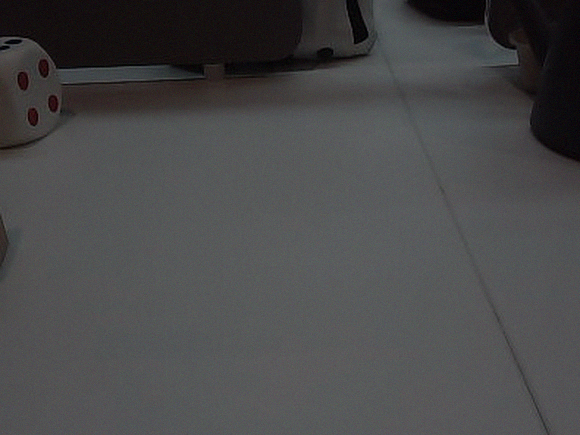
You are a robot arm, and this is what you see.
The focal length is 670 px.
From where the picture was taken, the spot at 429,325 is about 0.357 meters away.
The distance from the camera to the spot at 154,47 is 0.733 meters.
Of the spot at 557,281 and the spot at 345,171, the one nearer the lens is the spot at 557,281.
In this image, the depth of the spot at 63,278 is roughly 0.412 meters.
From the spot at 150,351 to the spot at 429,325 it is 0.148 meters.
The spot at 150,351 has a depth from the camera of 0.347 meters.
